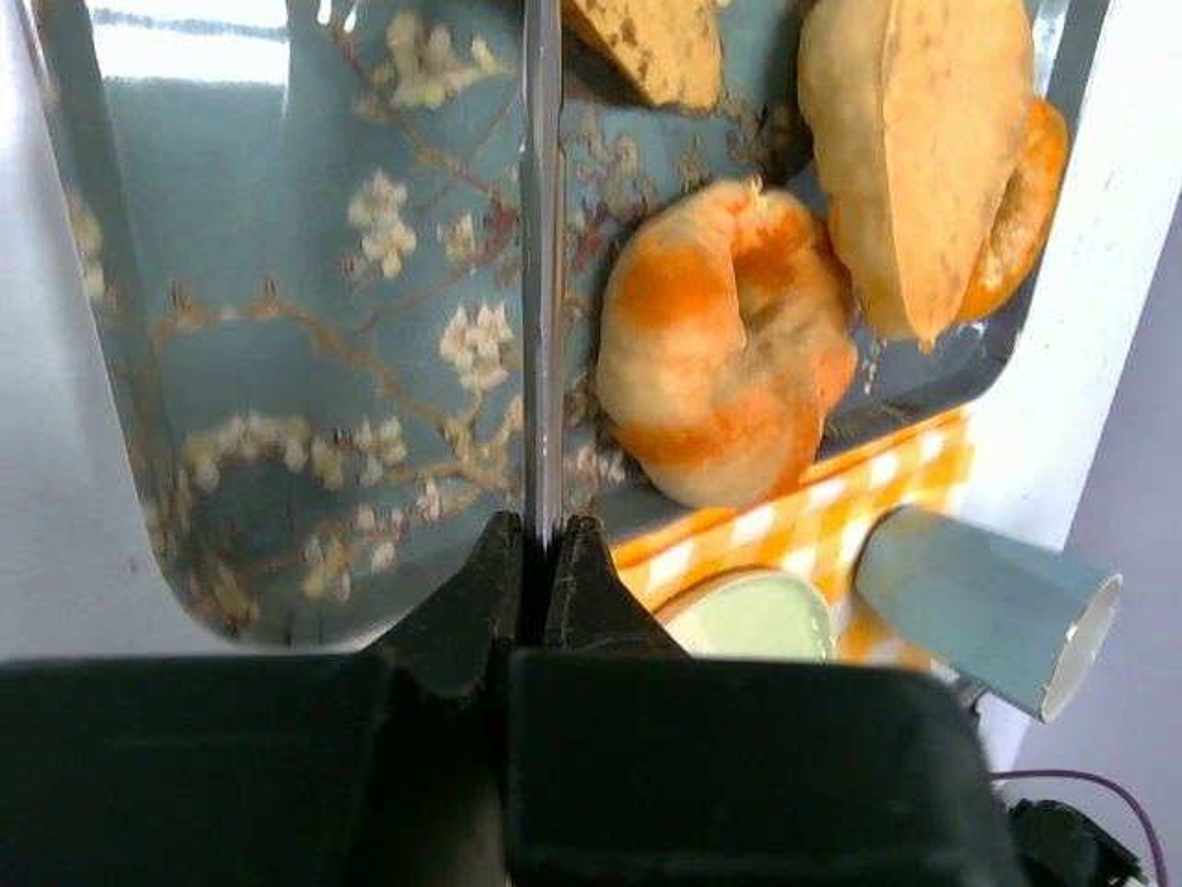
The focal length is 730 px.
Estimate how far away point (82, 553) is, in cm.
16.7
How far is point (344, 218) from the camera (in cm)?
17.4
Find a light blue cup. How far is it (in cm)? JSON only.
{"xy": [1016, 614], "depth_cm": 34.4}
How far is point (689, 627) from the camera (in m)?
0.316
